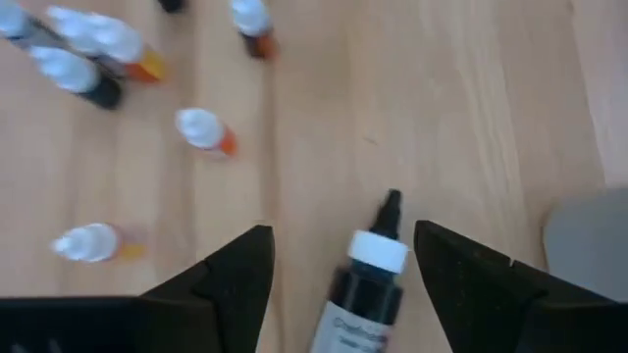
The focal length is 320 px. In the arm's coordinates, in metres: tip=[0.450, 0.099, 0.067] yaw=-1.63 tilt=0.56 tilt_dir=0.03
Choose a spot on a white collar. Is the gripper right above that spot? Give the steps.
White collar: at (379, 252)
Spot straight below the gripper: (341, 236)
Gap right in the picture ≈ 0.018 m
Gap up in the picture ≈ -0.009 m
Picture right, in the arm's axes = (cos(yaw), sin(yaw)) = (cos(-1.63), sin(-1.63)) = (-0.059, -0.998)
Picture up, in the arm's axes = (-sin(yaw), cos(yaw)) = (0.998, -0.059)
Move = gap right × picture right + gap up × picture up = 0.018 × (-0.059, -0.998) + (-0.009) × (0.998, -0.059) = (-0.010, -0.017) m
New position = tip + move = (0.450, 0.099) + (-0.010, -0.017) = (0.440, 0.082) m
Length of the move = √((-0.010)² + (-0.017)²) = 0.01972 m
Lined up (within 0.02 m)? 0.01972 < 0.02, so yes
